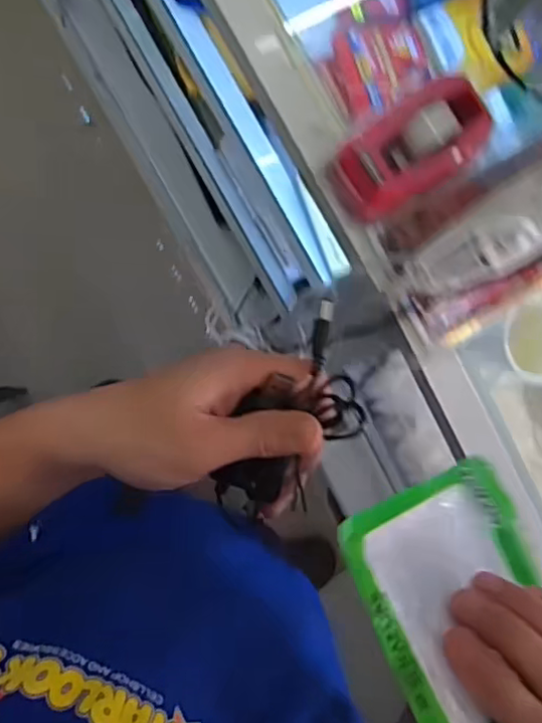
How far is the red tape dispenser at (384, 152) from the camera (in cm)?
39.5
